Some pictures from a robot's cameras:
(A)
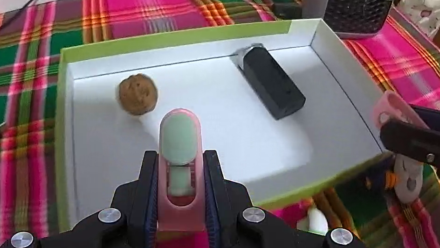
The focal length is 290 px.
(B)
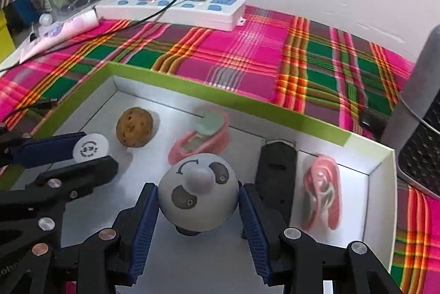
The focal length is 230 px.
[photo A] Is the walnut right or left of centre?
Left.

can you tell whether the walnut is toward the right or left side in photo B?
Left.

